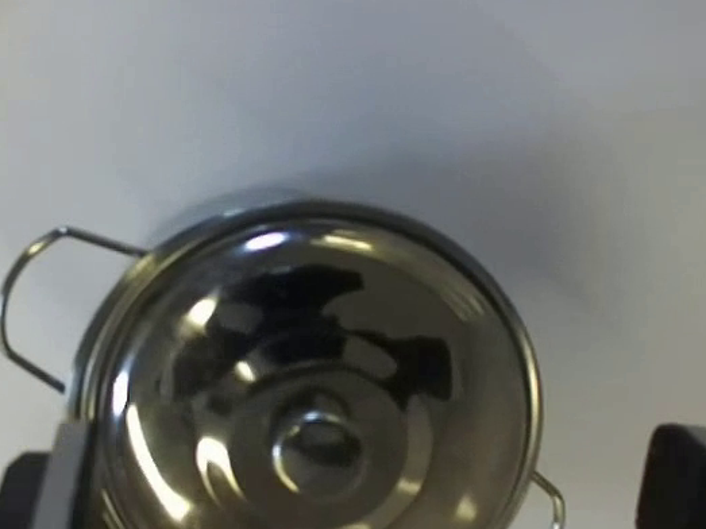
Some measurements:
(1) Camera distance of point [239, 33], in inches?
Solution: ~10.0 in.
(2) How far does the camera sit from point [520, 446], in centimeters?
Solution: ~19.9 cm.
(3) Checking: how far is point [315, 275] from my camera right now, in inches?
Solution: ~7.4 in.
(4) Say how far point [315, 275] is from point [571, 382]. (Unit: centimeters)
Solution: ~11.5 cm.
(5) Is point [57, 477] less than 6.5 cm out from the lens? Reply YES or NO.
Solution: NO.
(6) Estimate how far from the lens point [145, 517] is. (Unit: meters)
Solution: ~0.188 m.
